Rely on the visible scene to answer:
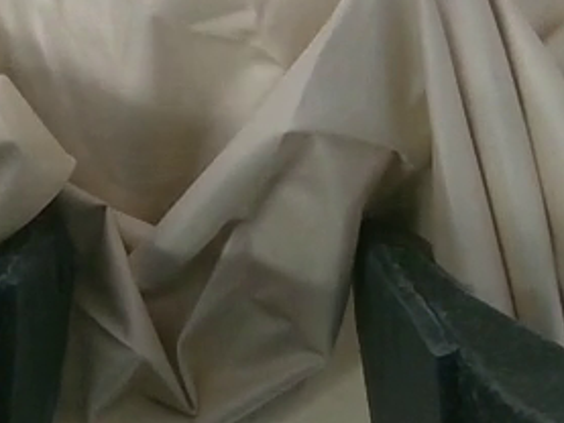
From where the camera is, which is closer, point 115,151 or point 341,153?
point 341,153

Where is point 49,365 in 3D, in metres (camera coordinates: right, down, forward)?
(-0.034, 0.022, 0.131)

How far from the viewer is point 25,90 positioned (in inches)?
6.77

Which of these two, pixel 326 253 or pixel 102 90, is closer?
pixel 326 253

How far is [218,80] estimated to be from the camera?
0.165 m

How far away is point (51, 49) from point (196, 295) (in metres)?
0.061

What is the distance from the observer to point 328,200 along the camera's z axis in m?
0.135

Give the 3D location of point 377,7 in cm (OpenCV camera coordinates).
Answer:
(1.4, -3.1, 13.3)

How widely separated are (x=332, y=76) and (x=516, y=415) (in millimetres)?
71

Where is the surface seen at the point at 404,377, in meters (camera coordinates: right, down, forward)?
(0.013, 0.018, 0.102)

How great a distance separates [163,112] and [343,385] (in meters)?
0.059

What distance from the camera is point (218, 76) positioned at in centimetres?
16.5

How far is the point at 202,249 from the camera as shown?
14.0cm

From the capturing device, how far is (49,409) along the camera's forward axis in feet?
0.433

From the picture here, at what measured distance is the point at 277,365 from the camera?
14.4cm

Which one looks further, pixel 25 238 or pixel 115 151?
pixel 115 151

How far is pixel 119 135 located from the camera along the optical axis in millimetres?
167

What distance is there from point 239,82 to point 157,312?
0.047m

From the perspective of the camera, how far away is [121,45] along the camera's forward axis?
0.536 feet

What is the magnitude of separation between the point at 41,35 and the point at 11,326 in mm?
79

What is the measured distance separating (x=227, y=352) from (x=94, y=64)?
0.061 metres
